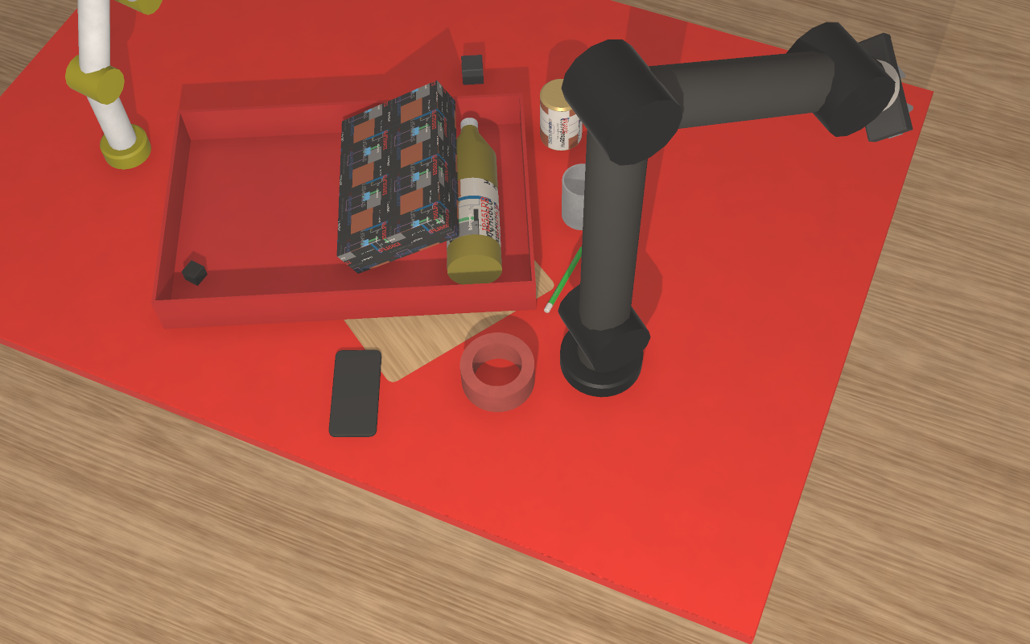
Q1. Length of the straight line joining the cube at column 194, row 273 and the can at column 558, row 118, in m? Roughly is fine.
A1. 0.7 m

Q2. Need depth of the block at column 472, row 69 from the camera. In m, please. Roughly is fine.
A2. 2.2 m

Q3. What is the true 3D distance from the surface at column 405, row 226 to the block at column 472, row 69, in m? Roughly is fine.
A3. 0.4 m

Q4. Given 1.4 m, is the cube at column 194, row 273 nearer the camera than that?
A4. Nope

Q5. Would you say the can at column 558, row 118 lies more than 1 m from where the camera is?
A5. Yep

